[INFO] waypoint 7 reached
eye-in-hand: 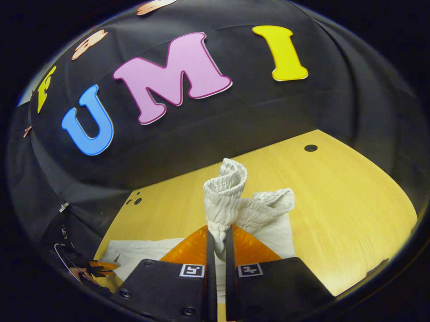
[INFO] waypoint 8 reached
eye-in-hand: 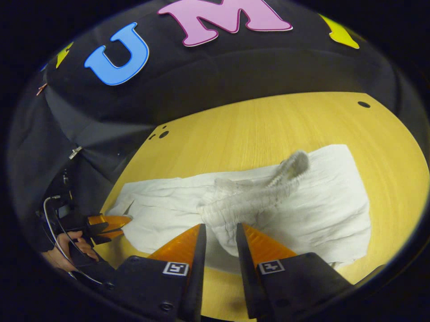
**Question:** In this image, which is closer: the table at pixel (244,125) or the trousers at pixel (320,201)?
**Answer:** The trousers.

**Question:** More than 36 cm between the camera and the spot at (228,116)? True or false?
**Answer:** true

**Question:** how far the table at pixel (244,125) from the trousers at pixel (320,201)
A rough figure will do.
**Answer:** Looks like 33 cm.

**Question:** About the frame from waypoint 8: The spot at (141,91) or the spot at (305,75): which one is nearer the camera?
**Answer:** It looks like the spot at (305,75) is nearer.

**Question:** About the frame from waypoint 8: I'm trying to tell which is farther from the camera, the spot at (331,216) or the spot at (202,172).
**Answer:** It's the spot at (202,172).

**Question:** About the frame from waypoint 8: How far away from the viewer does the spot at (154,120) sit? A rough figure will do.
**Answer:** It's roughly 67 cm from the lens.

